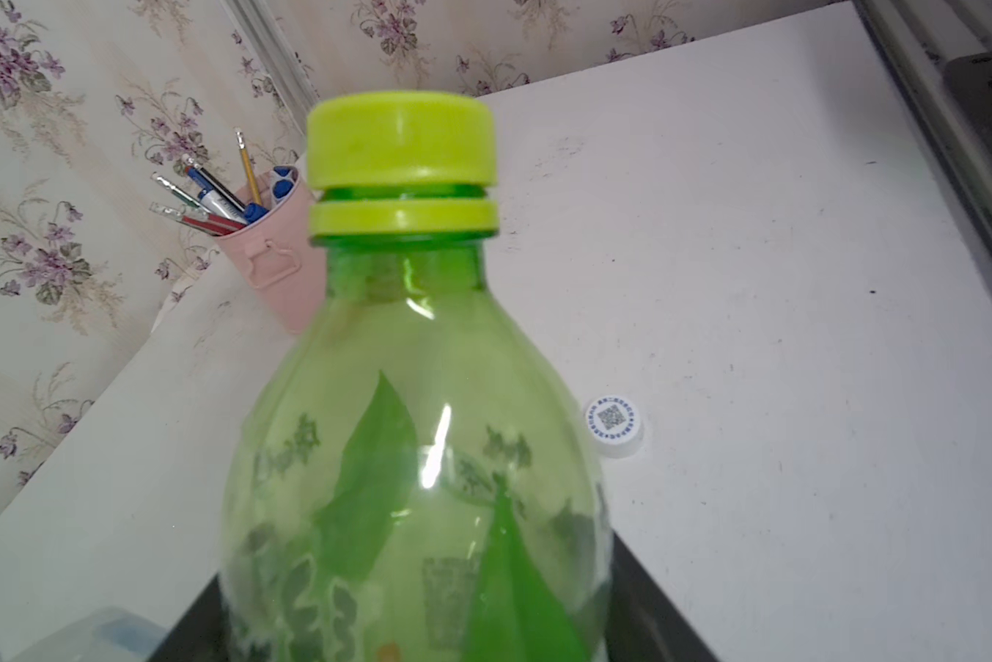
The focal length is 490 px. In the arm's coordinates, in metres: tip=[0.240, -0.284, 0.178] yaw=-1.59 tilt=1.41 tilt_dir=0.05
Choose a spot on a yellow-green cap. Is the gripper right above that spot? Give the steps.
Yellow-green cap: at (385, 139)
Where the gripper would land: (433, 543)
Error right in the picture ≈ 0.022 m (measured in the arm's xy plane; from this camera angle, the point appears left of the landing spot)
Error up in the picture ≈ 0.017 m
Picture right, in the arm's axes = (cos(yaw), sin(yaw)) = (cos(-1.59), sin(-1.59)) = (-0.019, -1.000)
Picture up, in the arm's axes = (-sin(yaw), cos(yaw)) = (1.000, -0.019)
Move = error right × picture right + error up × picture up = 0.022 × (-0.019, -1.000) + 0.017 × (1.000, -0.019) = (0.017, -0.022) m
Target = tip + move = (0.240, -0.284) + (0.017, -0.022) = (0.257, -0.306) m
Distance to move = √(0.017² + (-0.022)²) = 0.028 m
Lined up (within 0.02 m)? 0.028 ≥ 0.02, so no
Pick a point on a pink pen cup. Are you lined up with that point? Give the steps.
Pink pen cup: at (273, 253)
Where the gripper would land: (433, 543)
Error right in the picture ≈ -0.171 m
Error up in the picture ≈ 0.280 m
Picture right, in the arm's axes = (cos(yaw), sin(yaw)) = (cos(-1.59), sin(-1.59)) = (-0.019, -1.000)
Picture up, in the arm's axes = (-sin(yaw), cos(yaw)) = (1.000, -0.019)
Move = error right × picture right + error up × picture up = -0.171 × (-0.019, -1.000) + 0.280 × (1.000, -0.019) = (0.283, 0.166) m
Target = tip + move = (0.240, -0.284) + (0.283, 0.166) = (0.523, -0.118) m
Distance to move = √(0.283² + 0.166²) = 0.328 m
Lined up (within 0.02 m)? 0.328 ≥ 0.02, so no
